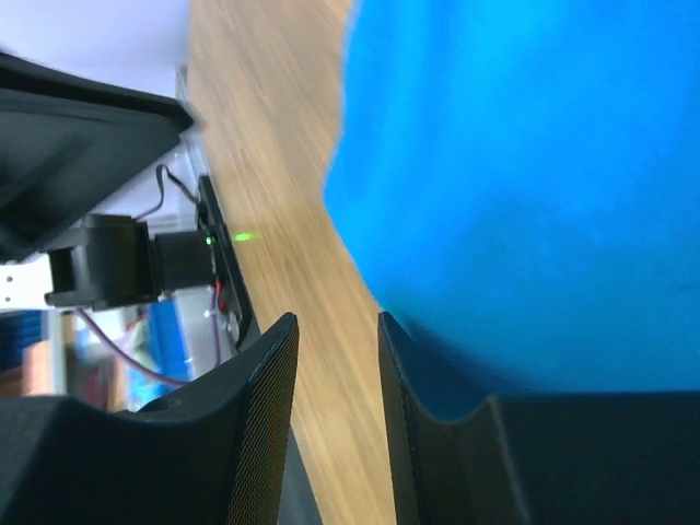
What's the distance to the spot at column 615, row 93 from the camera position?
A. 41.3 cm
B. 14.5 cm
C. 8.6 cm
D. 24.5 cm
C
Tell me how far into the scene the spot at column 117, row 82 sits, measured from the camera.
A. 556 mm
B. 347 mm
A
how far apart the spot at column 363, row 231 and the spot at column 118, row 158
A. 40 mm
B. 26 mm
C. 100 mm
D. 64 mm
C
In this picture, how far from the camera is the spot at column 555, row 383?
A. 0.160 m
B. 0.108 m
B
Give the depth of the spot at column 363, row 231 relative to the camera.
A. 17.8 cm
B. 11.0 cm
A
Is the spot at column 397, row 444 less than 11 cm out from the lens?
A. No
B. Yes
B
